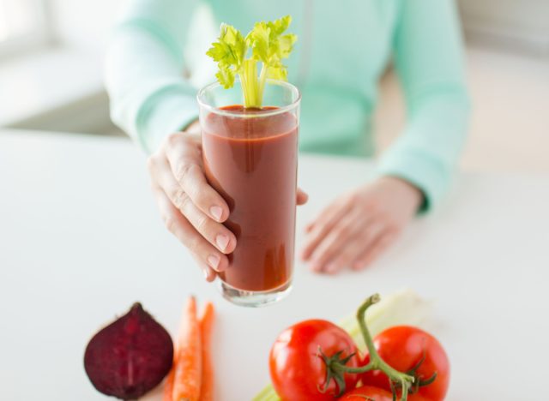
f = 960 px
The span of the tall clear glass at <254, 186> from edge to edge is 5 centimetres.
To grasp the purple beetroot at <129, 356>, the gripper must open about 6 centimetres.
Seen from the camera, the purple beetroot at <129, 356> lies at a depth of 67 centimetres.
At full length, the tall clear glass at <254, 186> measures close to 15 centimetres.
